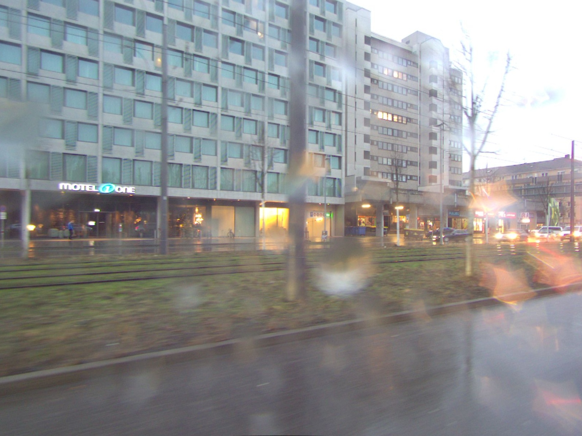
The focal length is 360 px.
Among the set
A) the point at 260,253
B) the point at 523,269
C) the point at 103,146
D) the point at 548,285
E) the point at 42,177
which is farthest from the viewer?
the point at 103,146

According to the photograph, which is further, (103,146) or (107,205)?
(107,205)

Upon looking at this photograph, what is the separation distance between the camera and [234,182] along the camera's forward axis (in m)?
39.7

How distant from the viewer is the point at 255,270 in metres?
9.16

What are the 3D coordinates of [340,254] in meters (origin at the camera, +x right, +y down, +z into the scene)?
(1.94, 1.37, 14.19)

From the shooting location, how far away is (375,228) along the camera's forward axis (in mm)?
52611

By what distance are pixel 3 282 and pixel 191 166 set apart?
3150 centimetres

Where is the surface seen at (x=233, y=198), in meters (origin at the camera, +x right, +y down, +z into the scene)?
(-6.73, -2.20, 41.83)

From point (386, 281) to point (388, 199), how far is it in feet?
146

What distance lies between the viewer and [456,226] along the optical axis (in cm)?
894

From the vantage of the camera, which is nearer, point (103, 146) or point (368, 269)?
point (368, 269)

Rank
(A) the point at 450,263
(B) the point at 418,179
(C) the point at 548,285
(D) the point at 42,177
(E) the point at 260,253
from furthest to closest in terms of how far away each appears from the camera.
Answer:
(B) the point at 418,179 → (D) the point at 42,177 → (E) the point at 260,253 → (A) the point at 450,263 → (C) the point at 548,285

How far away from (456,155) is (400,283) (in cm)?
375

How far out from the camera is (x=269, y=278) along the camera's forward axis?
26.9 feet

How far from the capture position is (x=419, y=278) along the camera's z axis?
27.7 feet

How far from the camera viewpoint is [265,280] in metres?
8.11

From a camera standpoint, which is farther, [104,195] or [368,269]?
[104,195]

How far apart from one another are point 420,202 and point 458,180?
159 feet

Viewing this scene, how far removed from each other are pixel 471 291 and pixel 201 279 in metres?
5.53

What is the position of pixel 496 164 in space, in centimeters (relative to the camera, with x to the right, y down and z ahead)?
(1627, -406, 2881)

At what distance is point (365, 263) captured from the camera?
10.9m

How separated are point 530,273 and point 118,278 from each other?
10489 mm

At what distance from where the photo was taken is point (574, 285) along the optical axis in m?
8.46
